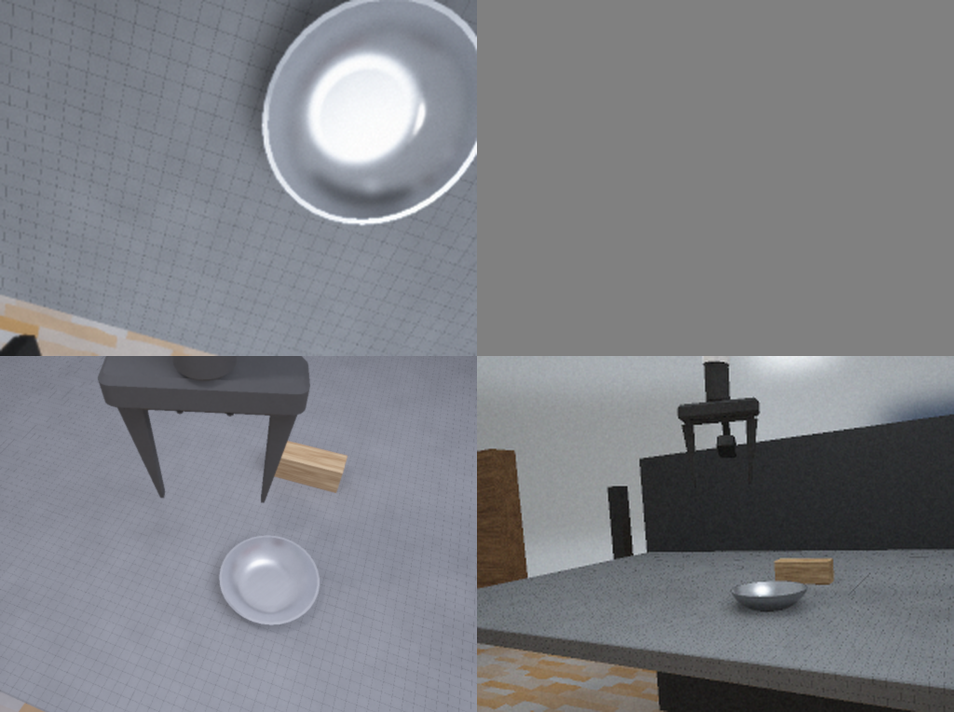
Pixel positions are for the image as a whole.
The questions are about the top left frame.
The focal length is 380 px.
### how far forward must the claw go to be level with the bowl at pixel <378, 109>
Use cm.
20.8 centimetres.

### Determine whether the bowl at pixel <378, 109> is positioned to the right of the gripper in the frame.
Yes.

